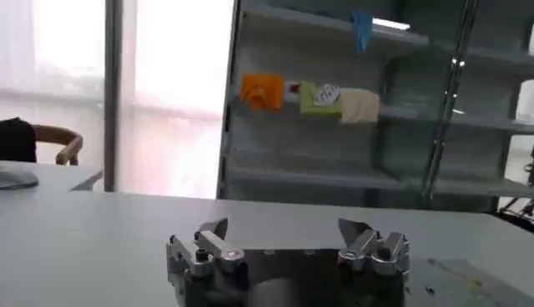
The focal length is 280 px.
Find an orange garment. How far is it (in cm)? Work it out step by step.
Pixel: (262, 88)
Edges: (241, 90), (283, 92)
Span in pixels = sqrt((283 - 241)^2 + (92 - 90)^2) = 42 px
Physical span ≈ 17.7 cm
Depth = focal length * physical span / span in pixels = 280 * 17.7 / 42 = 118.0 cm
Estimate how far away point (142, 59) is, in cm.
165.2
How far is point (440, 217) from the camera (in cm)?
76.3
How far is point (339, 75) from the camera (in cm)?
162.6
